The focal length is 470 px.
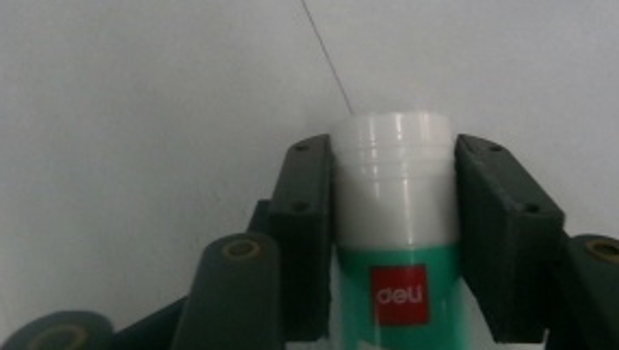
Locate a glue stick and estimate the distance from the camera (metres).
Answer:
(399,247), 0.081 metres

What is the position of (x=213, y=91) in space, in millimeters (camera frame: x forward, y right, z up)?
(115, -23, 20)

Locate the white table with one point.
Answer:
(87,50)

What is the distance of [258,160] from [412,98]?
40mm

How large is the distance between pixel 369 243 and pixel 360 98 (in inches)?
1.69

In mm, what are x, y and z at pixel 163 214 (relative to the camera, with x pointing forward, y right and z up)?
(115, -34, -9)

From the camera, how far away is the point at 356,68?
113 mm

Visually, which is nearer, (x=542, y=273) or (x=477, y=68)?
(x=542, y=273)

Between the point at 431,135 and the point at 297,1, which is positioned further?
the point at 297,1

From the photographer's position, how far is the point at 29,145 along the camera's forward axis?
0.12 m

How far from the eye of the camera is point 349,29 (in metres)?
0.11

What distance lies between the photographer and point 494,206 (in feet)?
0.24

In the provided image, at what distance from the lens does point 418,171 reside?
0.273 feet

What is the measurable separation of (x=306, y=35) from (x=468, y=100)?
1.68 inches

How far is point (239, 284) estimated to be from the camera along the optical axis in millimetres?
64

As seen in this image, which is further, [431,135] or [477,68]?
[477,68]

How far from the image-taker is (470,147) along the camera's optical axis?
3.39 inches

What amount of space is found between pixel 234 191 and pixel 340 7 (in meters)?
0.05

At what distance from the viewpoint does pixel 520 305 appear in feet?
0.23
